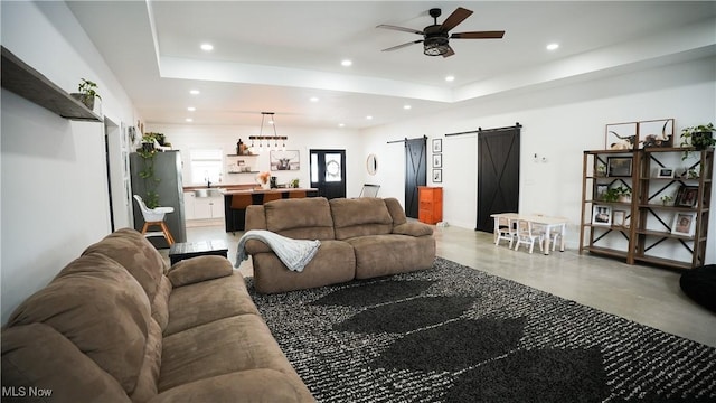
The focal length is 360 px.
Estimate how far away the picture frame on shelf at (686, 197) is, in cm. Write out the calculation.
Opposite edges: (675, 196), (698, 196)
True size ~ 27.9 cm
Size in the image = 698 - 675 = 23 px
Depth = focal length * true size / size in the image = 360 * 27.9 / 23 = 436.7 cm
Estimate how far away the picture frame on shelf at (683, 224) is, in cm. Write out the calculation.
Opposite edges: (672, 224), (695, 224)
True size ~ 28.2 cm
Size in the image = 695 - 672 = 23 px
Depth = focal length * true size / size in the image = 360 * 28.2 / 23 = 441.4 cm
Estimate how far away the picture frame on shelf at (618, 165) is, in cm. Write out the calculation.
Opposite edges: (607, 166), (632, 166)
True size ~ 35.3 cm
Size in the image = 632 - 607 = 25 px
Depth = focal length * true size / size in the image = 360 * 35.3 / 25 = 508.3 cm
